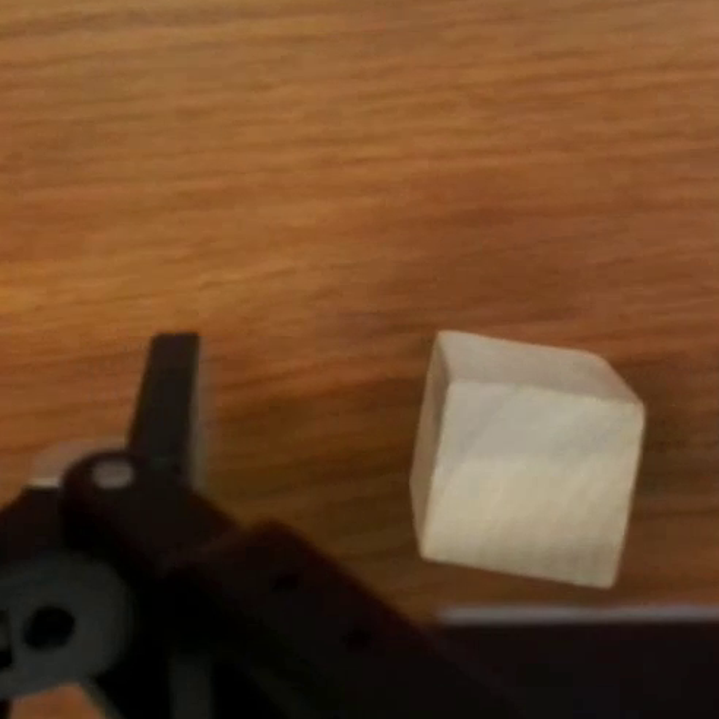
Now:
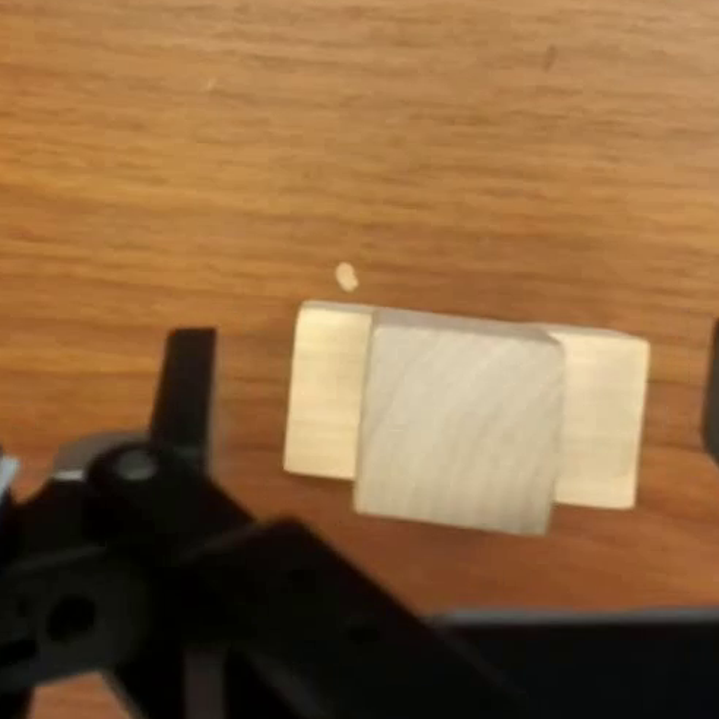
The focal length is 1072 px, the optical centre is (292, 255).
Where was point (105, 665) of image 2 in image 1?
on the gripper
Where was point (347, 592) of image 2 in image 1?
on the gripper
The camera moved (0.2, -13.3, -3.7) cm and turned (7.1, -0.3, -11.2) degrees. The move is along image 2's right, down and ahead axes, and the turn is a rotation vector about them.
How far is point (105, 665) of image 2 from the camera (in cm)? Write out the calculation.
In image 1: it moves with the camera, so can't triangulate
Depth by eye ≈ 11.7 cm
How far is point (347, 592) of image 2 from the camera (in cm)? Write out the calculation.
In image 1: it moves with the camera, so can't triangulate
Depth by eye ≈ 9.0 cm
